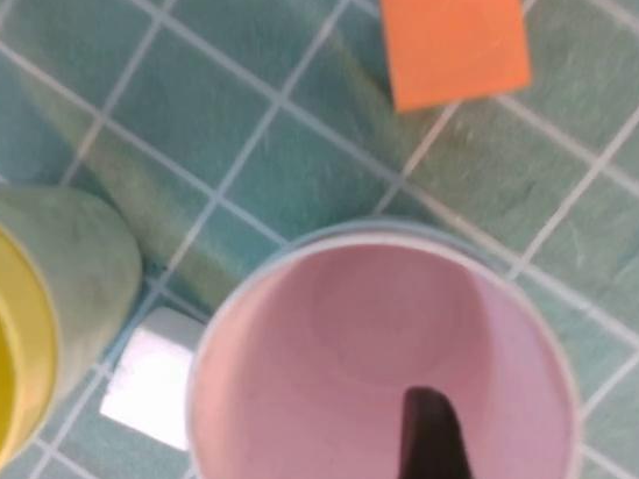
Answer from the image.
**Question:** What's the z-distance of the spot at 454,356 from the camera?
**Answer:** From the viewpoint of this photo, the spot at 454,356 is 23.3 cm away.

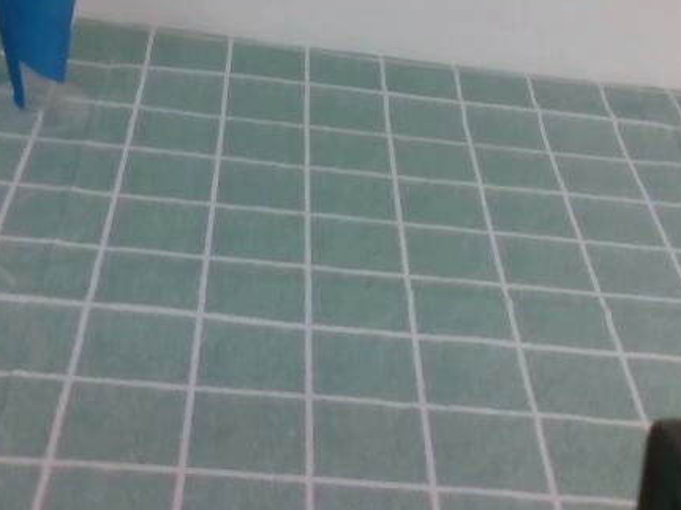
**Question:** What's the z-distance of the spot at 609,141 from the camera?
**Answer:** From the viewpoint of this photo, the spot at 609,141 is 56.4 cm away.

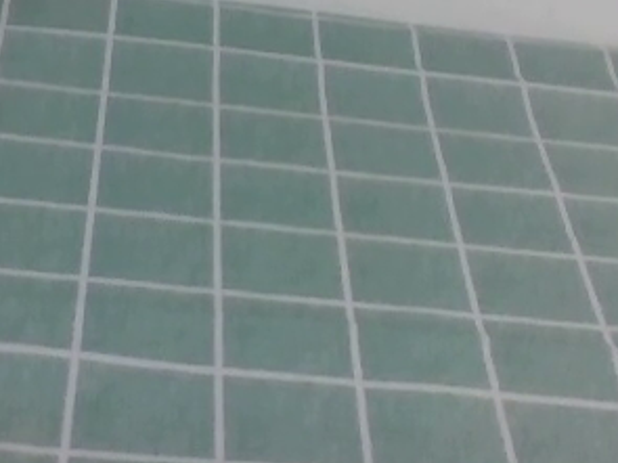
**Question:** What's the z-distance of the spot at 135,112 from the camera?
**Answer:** From the viewpoint of this photo, the spot at 135,112 is 51.0 cm away.

